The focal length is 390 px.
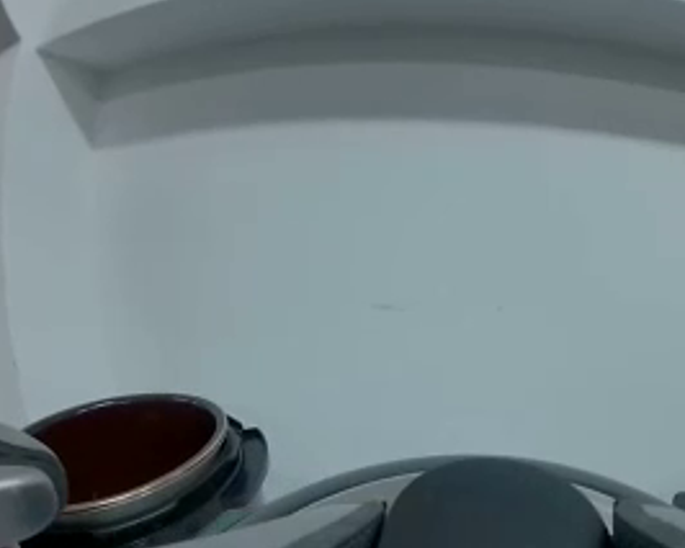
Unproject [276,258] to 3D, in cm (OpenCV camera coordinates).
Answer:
(-10.3, -2.4, 64.3)

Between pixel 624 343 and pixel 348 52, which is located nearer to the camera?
pixel 624 343

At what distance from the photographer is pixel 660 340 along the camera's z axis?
463mm

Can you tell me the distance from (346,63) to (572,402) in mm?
645

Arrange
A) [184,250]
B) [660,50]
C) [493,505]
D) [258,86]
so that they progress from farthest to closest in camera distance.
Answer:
1. [184,250]
2. [258,86]
3. [660,50]
4. [493,505]

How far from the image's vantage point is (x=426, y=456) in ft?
1.948

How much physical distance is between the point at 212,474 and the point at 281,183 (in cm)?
44.2

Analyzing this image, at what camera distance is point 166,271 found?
71.1 cm

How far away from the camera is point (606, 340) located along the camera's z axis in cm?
49.3

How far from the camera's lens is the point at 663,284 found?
0.458 meters

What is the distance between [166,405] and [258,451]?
13.3 centimetres

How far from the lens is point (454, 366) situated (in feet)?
1.868

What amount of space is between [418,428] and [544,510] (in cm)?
54.7

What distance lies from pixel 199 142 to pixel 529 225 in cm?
54.8

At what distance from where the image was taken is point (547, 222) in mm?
512

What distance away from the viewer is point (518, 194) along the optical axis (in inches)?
20.59

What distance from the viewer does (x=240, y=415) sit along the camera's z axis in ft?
2.263

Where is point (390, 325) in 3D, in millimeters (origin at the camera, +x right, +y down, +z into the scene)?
(70, 78, 596)

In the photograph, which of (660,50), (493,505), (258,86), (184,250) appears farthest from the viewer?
(184,250)

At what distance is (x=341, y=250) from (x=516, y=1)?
1.399 ft

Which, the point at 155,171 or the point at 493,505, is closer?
the point at 493,505

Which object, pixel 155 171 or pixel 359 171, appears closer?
pixel 359 171

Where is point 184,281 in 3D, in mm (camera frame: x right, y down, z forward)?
(-271, 10, 701)
